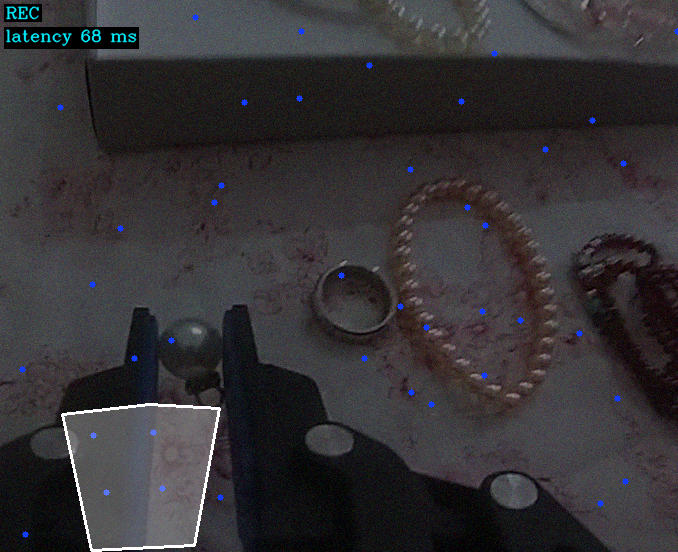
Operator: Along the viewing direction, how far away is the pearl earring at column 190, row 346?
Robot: 118 millimetres
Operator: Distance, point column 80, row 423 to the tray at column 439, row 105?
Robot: 147 millimetres
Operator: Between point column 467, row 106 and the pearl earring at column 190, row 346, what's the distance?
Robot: 122 millimetres
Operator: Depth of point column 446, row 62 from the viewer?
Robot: 168 millimetres
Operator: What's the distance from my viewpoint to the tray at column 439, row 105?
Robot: 186 millimetres
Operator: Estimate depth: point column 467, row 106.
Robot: 190 millimetres
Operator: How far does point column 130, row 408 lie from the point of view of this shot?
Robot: 82 millimetres
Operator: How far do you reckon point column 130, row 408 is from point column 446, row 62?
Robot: 134 millimetres
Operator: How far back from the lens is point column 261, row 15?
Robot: 217 millimetres
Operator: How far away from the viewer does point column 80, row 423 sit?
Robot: 79 millimetres
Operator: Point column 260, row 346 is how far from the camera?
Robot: 146 millimetres
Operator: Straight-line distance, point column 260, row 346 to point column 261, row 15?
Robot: 137 millimetres
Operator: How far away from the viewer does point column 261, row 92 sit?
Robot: 162 millimetres
